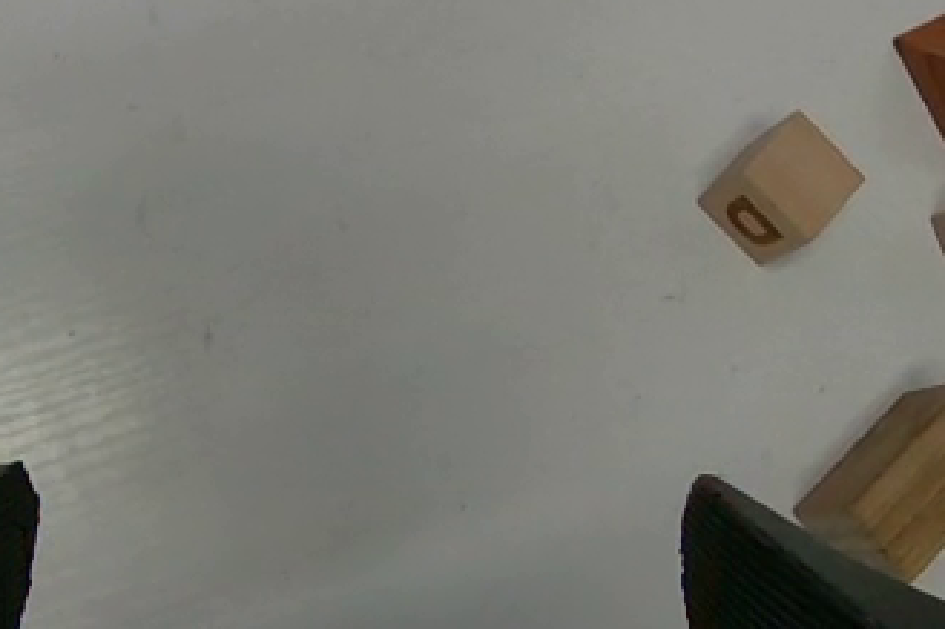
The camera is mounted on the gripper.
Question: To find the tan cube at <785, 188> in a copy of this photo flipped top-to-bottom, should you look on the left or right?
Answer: right

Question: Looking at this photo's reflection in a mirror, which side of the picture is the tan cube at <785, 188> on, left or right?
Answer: left

